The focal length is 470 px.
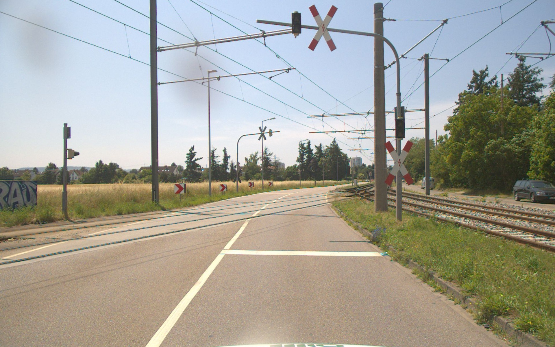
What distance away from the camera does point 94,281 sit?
6594 mm

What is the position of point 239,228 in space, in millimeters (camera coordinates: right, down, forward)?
(-1215, 1569, 13211)

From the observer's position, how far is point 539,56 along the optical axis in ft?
56.2

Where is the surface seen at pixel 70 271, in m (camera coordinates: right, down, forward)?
(-3.25, 1.48, 7.19)

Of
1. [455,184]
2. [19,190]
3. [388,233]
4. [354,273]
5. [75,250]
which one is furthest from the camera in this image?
[455,184]

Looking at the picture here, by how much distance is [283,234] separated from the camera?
12.0 metres

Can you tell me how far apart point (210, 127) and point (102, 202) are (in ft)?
46.2

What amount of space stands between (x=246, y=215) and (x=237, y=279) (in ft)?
35.9

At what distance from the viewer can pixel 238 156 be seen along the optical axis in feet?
143

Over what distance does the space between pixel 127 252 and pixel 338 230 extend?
20.7 ft

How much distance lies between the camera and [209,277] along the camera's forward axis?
7093 mm

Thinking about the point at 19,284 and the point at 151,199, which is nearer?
the point at 19,284

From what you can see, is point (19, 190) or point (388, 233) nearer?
point (388, 233)

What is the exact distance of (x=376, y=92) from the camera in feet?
56.2

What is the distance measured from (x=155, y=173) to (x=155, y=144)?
132 cm

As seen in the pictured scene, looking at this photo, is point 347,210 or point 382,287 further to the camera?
point 347,210

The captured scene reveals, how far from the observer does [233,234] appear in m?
12.1

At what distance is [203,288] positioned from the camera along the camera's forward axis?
641 centimetres

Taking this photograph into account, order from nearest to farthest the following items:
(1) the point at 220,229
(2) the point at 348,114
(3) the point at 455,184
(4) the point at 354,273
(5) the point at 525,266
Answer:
(5) the point at 525,266 → (4) the point at 354,273 → (1) the point at 220,229 → (2) the point at 348,114 → (3) the point at 455,184

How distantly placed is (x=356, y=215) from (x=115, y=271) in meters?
9.69

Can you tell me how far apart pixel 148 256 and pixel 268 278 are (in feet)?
9.02

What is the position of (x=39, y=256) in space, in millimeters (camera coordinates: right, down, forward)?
(-4493, 1513, 8638)

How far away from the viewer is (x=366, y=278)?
708 cm
